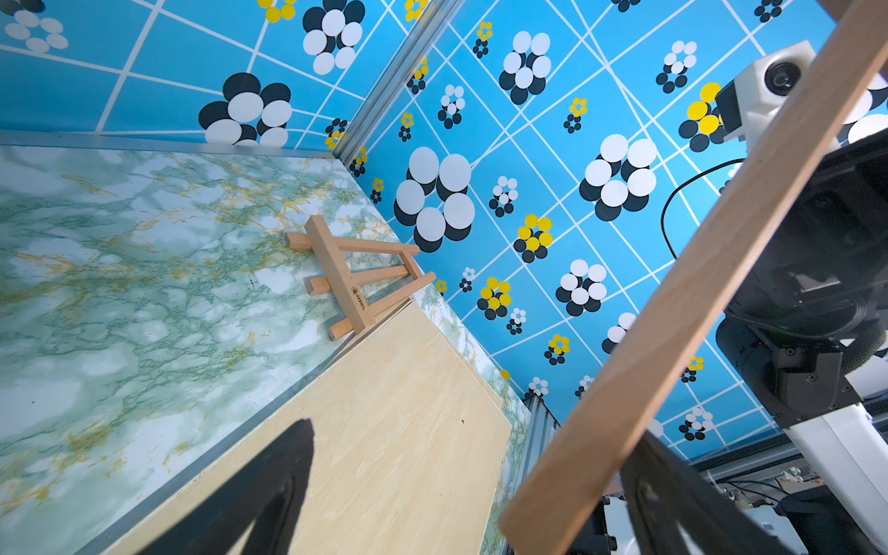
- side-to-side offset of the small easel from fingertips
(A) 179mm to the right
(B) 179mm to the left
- (B) 179mm to the left
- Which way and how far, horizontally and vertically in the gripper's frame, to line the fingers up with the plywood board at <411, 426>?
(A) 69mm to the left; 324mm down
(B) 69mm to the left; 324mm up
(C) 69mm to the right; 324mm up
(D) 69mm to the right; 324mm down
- (A) 69mm to the left; 324mm down
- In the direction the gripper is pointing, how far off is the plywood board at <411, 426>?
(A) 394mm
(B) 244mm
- (B) 244mm
